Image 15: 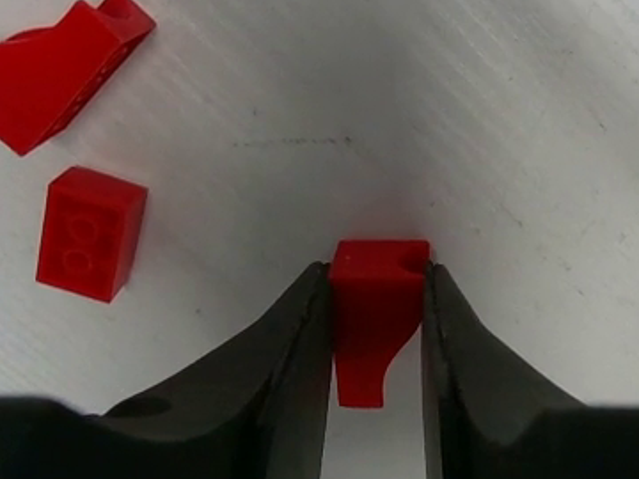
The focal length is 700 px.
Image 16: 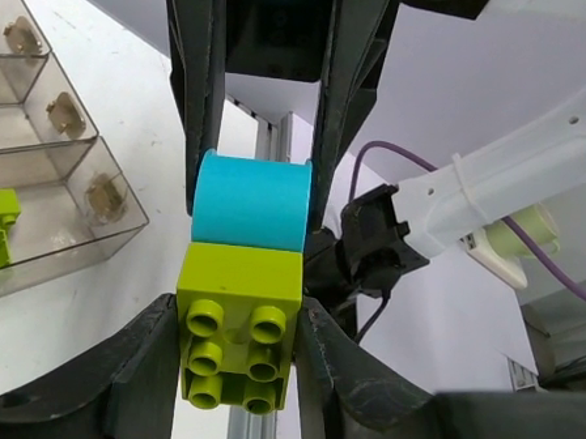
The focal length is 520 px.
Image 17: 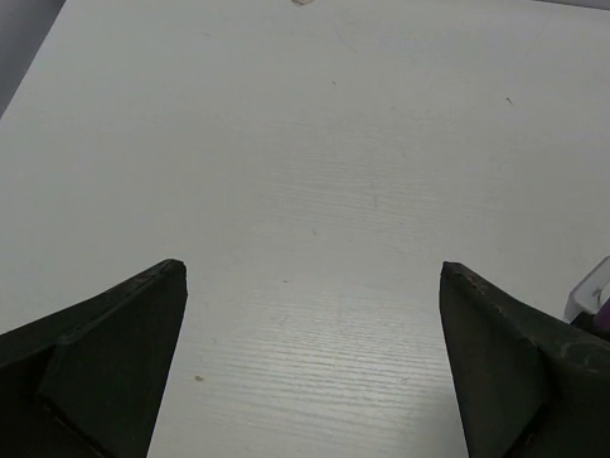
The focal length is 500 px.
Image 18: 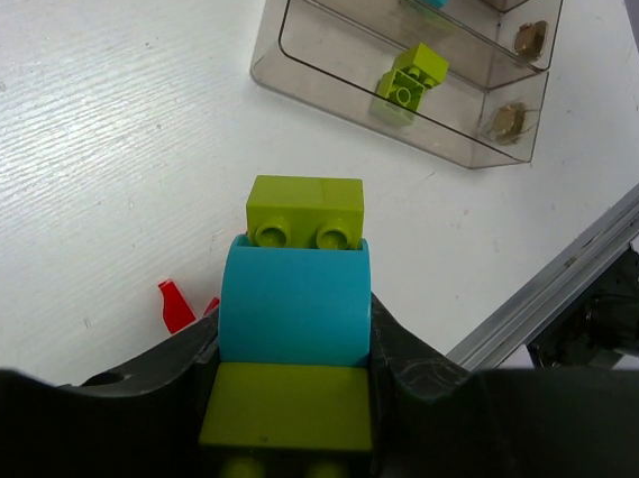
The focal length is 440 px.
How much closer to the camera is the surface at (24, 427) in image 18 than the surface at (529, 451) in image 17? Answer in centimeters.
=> 4.3 cm.
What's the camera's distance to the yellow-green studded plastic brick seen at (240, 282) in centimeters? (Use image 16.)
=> 13.1 cm.
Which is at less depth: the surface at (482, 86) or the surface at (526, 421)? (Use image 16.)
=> The surface at (526, 421).
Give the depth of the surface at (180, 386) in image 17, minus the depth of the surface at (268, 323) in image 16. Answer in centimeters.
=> 24.9 cm.
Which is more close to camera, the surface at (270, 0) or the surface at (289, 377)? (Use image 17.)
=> The surface at (289, 377).
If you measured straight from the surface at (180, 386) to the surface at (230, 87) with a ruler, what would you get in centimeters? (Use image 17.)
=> 30.0 cm.
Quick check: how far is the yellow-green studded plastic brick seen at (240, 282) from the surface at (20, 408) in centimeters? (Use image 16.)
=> 7.1 cm.
